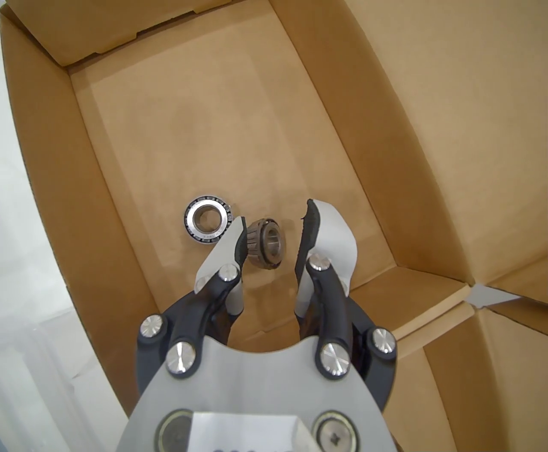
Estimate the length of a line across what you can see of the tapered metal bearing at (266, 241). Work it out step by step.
Physical size: about 3.2 cm
Opposite edges: (266, 218), (266, 269)
Size in pixels = 269 - 218 = 51 px
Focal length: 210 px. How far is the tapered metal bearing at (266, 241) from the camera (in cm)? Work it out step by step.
Distance = focal length * physical size / size in pixels = 210 * 3.2 / 51 = 13.2 cm
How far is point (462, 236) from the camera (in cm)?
10.8
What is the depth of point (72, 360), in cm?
16.3
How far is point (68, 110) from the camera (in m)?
0.154
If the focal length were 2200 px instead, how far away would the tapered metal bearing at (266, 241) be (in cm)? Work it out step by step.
Distance = focal length * physical size / size in pixels = 2200 * 3.2 / 51 = 138.0 cm
